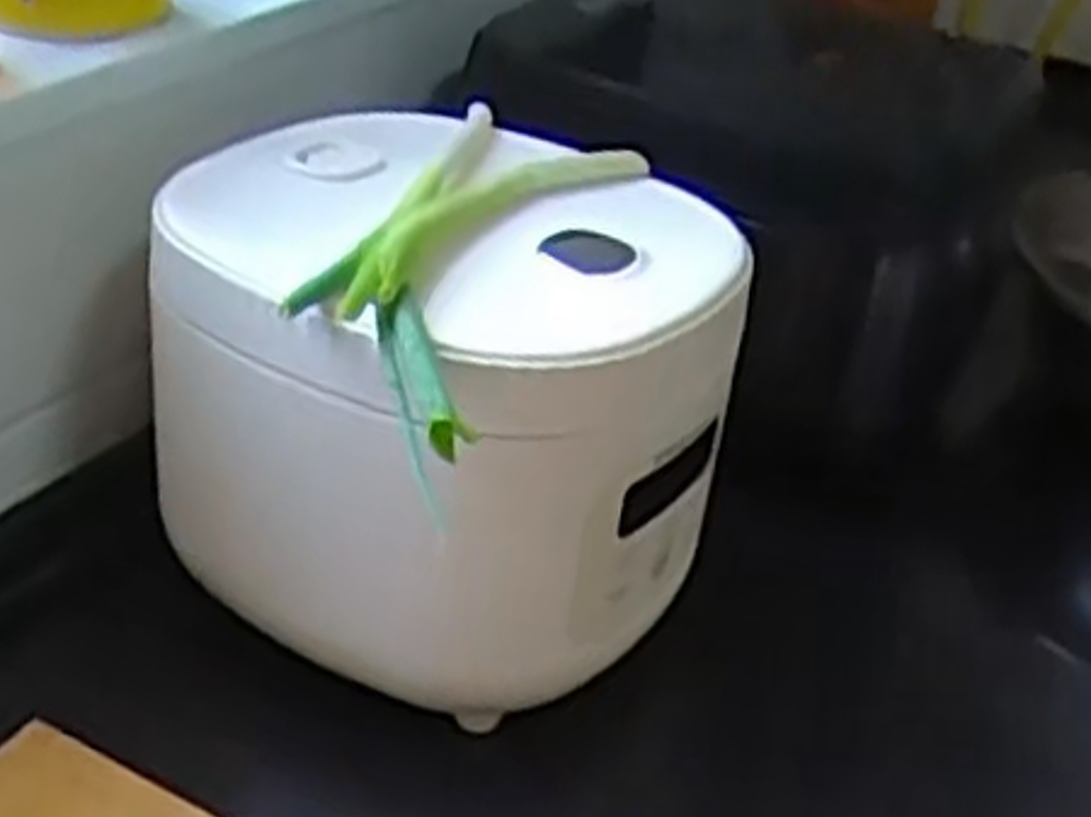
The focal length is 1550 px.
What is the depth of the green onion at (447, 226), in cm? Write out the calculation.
Edges: (647, 161), (425, 501)
Real size ≈ 16.3 cm
Apparent size = √((647 - 425)² + (501 - 161)²) = 406 px
Depth = focal length · real size / apparent size = 1550 · 16.3 / 406 = 62.2 cm
